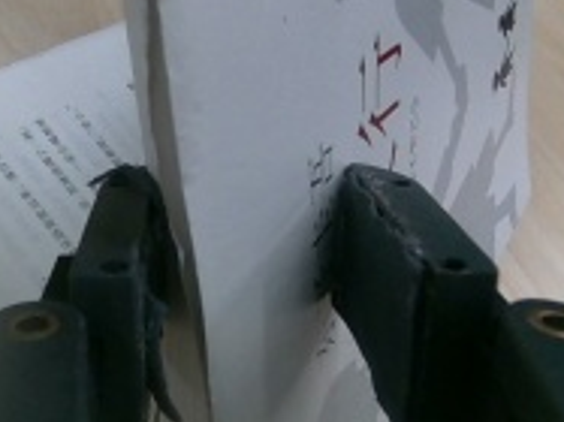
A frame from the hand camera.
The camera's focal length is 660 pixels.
Depth to point x=502, y=408, please.
A: 0.7 in B: 1.5 in C: 3.0 in
Answer:
C: 3.0 in
Determine the distance from point x=291, y=164 to point x=441, y=245.
A: 1.8 in B: 3.5 in C: 0.9 in
Answer:
C: 0.9 in
What distance is point x=441, y=245 from the camera at?
A: 1.6 in B: 2.3 in C: 4.5 in D: 3.2 in
Answer:
D: 3.2 in
Can you tell if point x=369, y=203 is more than 7 in away from the camera?
A: No B: Yes
Answer:
A: No
Any idea how far point x=369, y=203 is from point x=502, y=408?
A: 0.6 in B: 1.2 in C: 2.4 in D: 0.3 in
Answer:
B: 1.2 in
How far off is point x=28, y=345 from whoever took this picture?
A: 1.2 in B: 2.4 in
Answer:
B: 2.4 in
